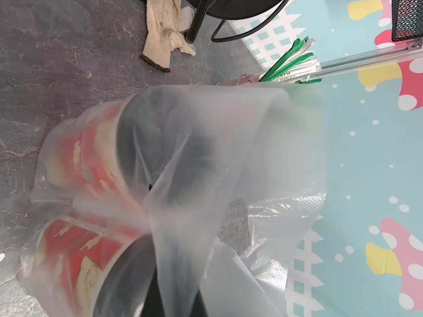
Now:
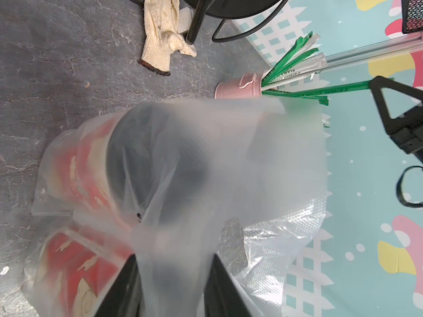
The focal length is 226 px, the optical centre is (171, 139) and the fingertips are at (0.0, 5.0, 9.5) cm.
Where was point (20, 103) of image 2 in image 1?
[21, 88]
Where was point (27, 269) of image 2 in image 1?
[23, 257]
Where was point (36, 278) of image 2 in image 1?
[33, 265]
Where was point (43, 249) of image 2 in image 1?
[40, 236]
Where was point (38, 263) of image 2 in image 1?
[35, 251]
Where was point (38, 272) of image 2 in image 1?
[36, 259]
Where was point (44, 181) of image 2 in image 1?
[44, 168]
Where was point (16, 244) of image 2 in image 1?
[13, 231]
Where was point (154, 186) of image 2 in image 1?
[166, 159]
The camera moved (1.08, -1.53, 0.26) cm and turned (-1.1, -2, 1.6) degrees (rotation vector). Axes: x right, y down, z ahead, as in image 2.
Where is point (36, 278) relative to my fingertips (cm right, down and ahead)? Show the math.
Same point in image 1: (33, 265)
Lens distortion: small
Corrected for the turn = (33, 265) rotated by (1.1, 2, -1.6) degrees = (48, 261)
Disparity in y = 261 - 278 = -17 px
Pixels from centre = 261 - 139 = 122 px
Depth = (focal length × move down - pixels from centre × move ahead) / disparity = (226 × (-1.53) - 122 × 0.26) / (-17) = (-345.78 - 31.72) / (-17) = -377.5 / (-17) = 22.2 cm
Right of the camera ≈ -13.4 cm
Down from the camera ≈ 12.9 cm
Offset = (right, down, depth) - fingertips = (-13.4, 12.9, 22.2) - (0.0, 5.0, 9.5) = (-13.4, 7.9, 12.7) cm
Between the fingers? no
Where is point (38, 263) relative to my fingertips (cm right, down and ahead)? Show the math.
Same point in image 1: (35, 251)
Lens distortion: small
Corrected for the turn = (35, 251) rotated by (1.1, 2, -1.6) degrees = (50, 247)
Disparity in y = 247 - 263 = -16 px
Pixels from centre = 247 - 139 = 108 px
Depth = (focal length × move down - pixels from centre × move ahead) / disparity = (226 × (-1.53) - 108 × 0.26) / (-16) = (-345.78 - 28.08) / (-16) = -373.86 / (-16) = 23.4 cm
Right of the camera ≈ -13.9 cm
Down from the camera ≈ 12.1 cm
Offset = (right, down, depth) - fingertips = (-13.9, 12.1, 23.4) - (0.0, 5.0, 9.5) = (-13.9, 7.1, 13.9) cm
Between the fingers? no
